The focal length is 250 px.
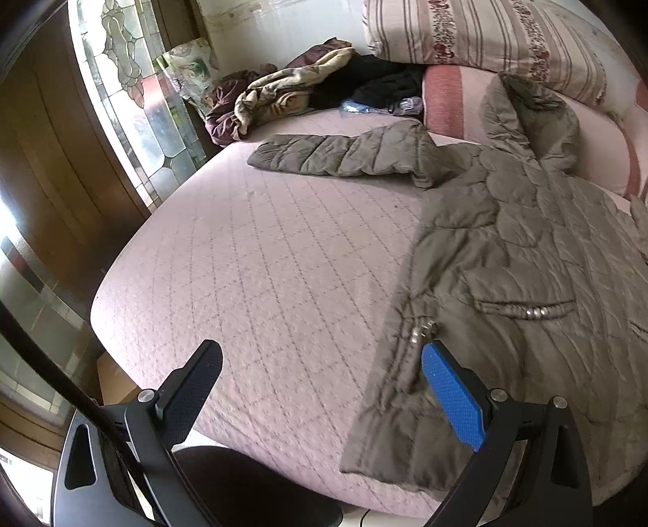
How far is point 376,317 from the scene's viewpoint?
23.3cm

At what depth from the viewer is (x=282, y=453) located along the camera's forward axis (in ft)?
0.563

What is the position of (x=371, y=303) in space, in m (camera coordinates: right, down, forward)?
(0.049, 0.032, 0.244)

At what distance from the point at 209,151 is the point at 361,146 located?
0.808m

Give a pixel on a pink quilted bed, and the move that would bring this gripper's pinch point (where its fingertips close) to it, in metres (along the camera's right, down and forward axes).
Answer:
[263,264], offset (-0.074, -0.044, 0.177)

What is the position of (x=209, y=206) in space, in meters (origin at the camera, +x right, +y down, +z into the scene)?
(-0.219, -0.126, 0.437)

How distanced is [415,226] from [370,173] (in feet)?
0.395

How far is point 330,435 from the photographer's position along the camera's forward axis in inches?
6.78

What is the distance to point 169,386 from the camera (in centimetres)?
6.8

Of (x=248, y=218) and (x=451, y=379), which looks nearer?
(x=451, y=379)

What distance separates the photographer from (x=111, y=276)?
369 mm

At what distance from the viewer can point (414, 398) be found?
13.4cm

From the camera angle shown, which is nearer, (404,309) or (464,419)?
(464,419)

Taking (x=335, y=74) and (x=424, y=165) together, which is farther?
(x=335, y=74)

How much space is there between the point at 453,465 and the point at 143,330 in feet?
1.207

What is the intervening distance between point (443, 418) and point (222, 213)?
428 mm

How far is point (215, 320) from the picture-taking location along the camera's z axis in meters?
0.262

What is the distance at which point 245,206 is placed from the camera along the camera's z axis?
1.348 feet
